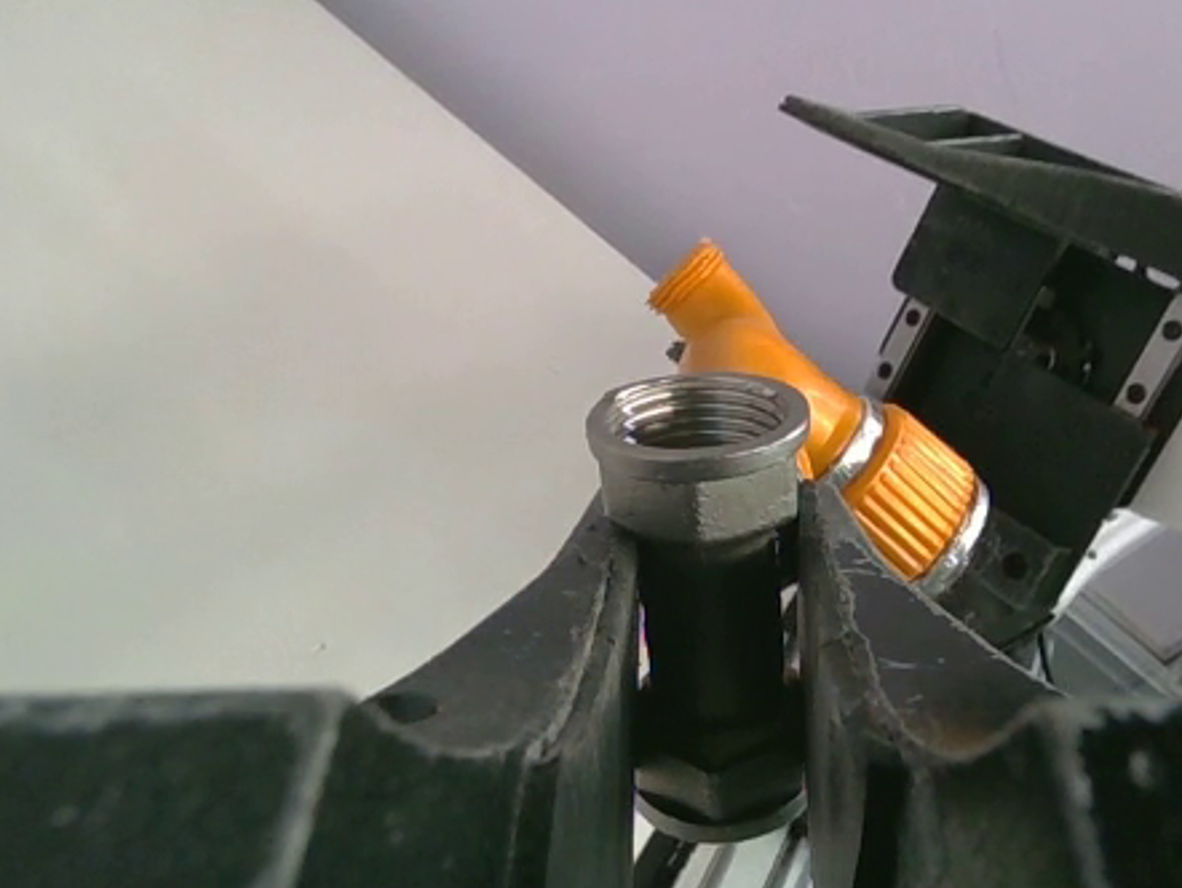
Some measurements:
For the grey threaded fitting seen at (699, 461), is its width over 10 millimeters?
yes

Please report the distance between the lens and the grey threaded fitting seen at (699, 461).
11.4 centimeters

